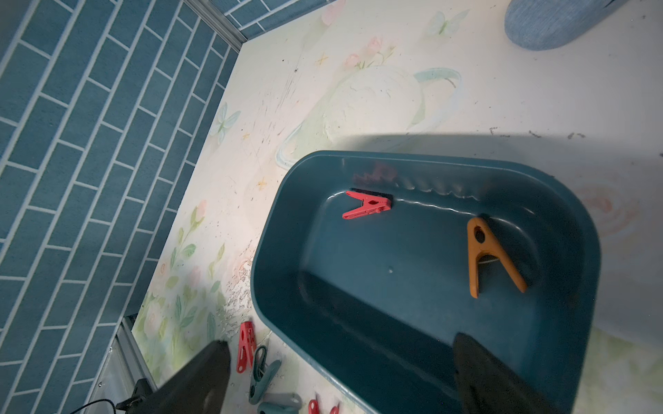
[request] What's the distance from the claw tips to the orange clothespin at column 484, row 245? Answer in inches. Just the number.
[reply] 5.8
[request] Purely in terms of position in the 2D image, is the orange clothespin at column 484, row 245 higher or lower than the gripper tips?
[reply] higher
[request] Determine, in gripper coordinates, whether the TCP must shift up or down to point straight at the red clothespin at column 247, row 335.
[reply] down
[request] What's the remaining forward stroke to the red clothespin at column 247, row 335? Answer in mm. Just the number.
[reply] 142
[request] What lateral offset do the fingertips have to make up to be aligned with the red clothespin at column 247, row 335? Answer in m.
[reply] 0.115 left
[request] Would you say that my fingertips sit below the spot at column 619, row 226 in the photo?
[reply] yes
